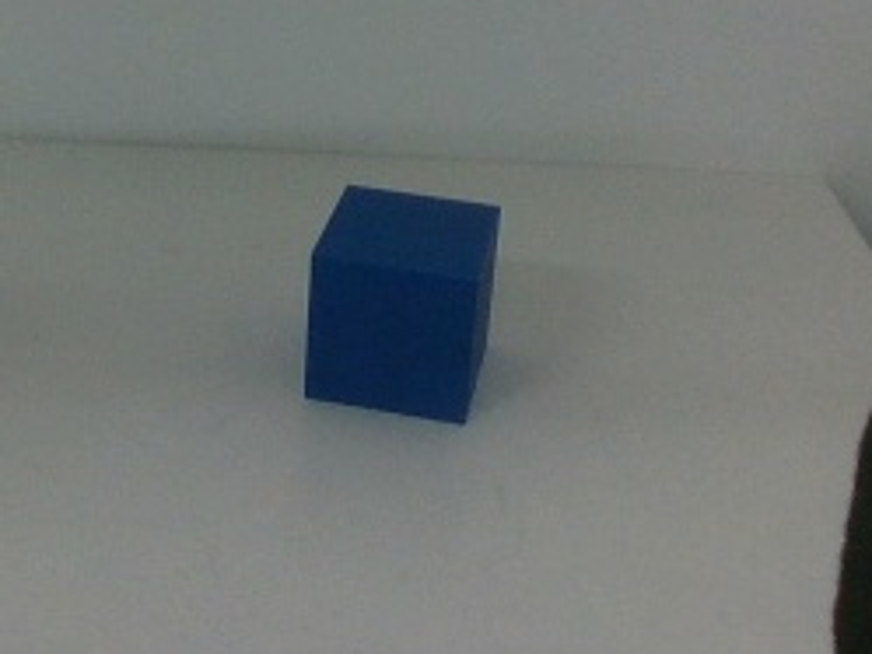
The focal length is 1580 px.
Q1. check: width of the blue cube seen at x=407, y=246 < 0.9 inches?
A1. No

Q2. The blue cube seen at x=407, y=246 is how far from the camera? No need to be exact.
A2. Its depth is about 18 inches.

